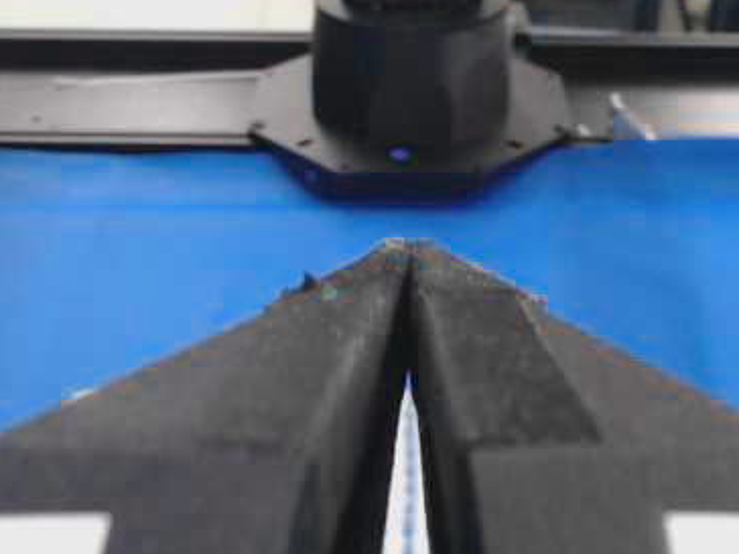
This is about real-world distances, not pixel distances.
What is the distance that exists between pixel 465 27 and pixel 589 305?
19.3 cm

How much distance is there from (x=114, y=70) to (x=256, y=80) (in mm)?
108

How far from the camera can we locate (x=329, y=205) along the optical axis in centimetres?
76.3

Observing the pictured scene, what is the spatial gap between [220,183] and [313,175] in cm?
5.8

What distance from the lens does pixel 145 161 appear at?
813mm

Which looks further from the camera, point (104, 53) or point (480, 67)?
point (104, 53)

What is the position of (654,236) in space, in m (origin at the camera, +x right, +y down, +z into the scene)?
(0.163, -0.023, 0.734)

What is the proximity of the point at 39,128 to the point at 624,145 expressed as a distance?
0.38 m

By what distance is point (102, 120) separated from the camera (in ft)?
2.84

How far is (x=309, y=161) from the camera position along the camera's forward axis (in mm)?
778

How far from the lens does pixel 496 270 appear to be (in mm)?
704

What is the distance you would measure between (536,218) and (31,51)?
1.348ft

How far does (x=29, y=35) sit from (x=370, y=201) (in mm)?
328

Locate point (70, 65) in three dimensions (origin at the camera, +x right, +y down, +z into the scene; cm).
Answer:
(-21.7, -15.3, 93.7)

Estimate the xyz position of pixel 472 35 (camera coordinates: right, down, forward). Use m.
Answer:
(0.061, -0.144, 0.765)

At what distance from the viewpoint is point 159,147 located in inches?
32.30

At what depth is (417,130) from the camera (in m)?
0.79

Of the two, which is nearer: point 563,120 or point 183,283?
point 183,283

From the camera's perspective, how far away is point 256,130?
2.662ft

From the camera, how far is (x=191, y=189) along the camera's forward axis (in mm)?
782
